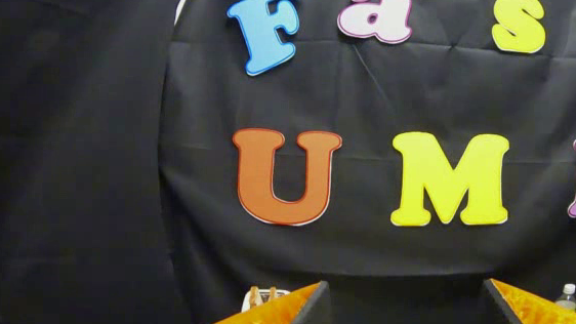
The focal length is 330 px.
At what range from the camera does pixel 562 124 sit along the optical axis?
2.175 ft

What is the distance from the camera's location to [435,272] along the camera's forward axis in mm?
800

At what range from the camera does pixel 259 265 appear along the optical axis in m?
0.95

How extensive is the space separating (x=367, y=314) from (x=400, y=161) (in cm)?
52.6

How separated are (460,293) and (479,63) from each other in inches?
30.74

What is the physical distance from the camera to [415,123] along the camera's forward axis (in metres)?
0.83

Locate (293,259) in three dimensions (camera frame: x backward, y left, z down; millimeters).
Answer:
(-918, 0, 317)

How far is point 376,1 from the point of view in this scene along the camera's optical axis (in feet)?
2.87

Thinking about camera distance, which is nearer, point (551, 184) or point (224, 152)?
point (551, 184)

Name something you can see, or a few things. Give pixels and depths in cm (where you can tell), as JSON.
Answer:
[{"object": "small bottle", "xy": [567, 297], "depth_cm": 48.1}, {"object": "chopstick holder", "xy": [260, 297]}]

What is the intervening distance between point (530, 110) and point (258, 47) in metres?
0.85

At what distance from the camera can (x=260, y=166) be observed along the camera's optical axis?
96.2 cm

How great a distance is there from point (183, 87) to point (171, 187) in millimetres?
348

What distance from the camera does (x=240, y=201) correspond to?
0.98 metres

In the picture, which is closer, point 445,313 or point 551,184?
point 551,184

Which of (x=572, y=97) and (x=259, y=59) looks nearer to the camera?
(x=572, y=97)

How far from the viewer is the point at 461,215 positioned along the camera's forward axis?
788 mm

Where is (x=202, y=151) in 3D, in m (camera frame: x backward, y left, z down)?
(-1.006, 0.273, -0.034)
